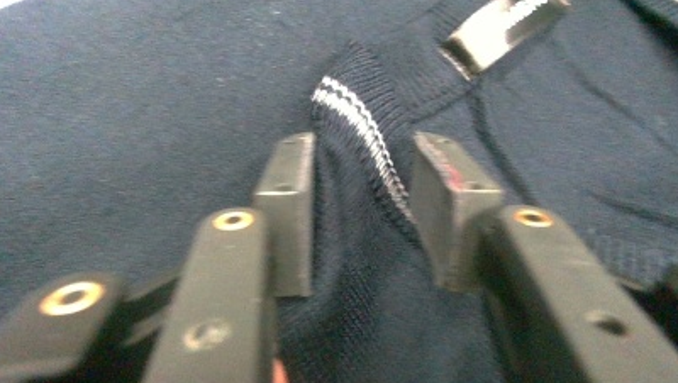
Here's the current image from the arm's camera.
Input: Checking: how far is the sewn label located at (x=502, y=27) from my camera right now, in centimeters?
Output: 12.3 centimeters
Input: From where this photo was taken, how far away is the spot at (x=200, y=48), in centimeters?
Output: 10.1 centimeters
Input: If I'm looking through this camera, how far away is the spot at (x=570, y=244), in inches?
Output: 2.6 inches
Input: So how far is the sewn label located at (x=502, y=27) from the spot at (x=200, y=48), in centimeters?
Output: 9.8 centimeters
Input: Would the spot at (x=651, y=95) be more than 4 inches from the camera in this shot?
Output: Yes
